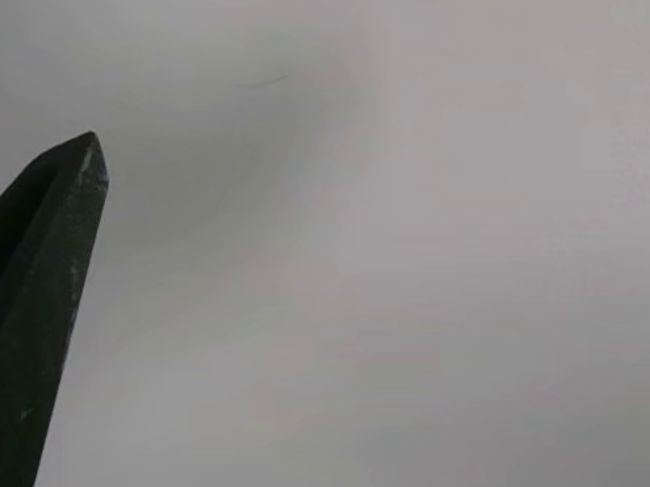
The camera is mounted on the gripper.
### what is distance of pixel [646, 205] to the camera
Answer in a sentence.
Along the camera's viewing axis, pixel [646, 205] is 257 millimetres out.

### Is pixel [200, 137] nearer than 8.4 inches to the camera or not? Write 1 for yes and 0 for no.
0

